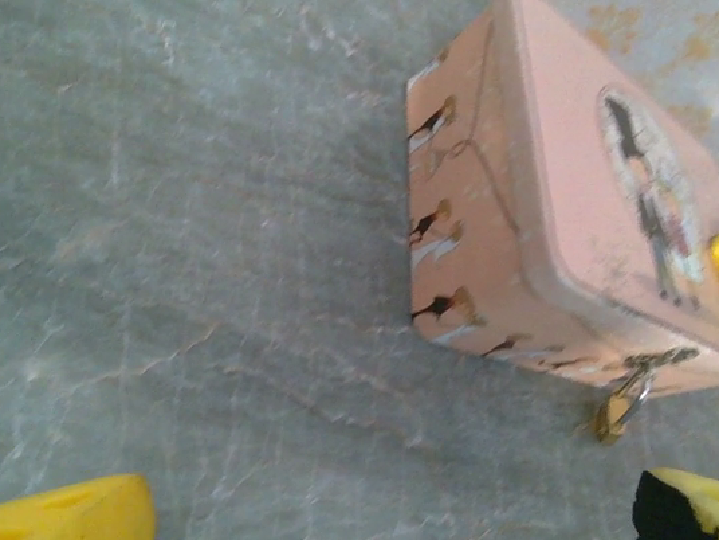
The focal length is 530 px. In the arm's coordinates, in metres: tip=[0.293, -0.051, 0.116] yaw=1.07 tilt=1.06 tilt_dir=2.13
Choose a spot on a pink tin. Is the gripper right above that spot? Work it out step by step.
Pink tin: pixel (570, 207)
Where the gripper would land: (176, 515)
Offset right in the image ≈ 0.118 m
Offset up in the image ≈ 0.120 m
Image right, in the arm's axes = (cos(yaw), sin(yaw)) = (cos(1.07), sin(1.07)) = (0.480, 0.877)
Image up, in the arm's axes = (-sin(yaw), cos(yaw)) = (-0.877, 0.480)
Move = offset right × image right + offset up × image up = 0.118 × (0.480, 0.877) + 0.120 × (-0.877, 0.480) = (-0.049, 0.161) m
Goal = tip + move = (0.293, -0.051) + (-0.049, 0.161) = (0.244, 0.110) m
Length of the move = √((-0.049)² + 0.161²) = 0.168 m
Lined up (within 0.02 m)? 0.168 ≥ 0.02, so no
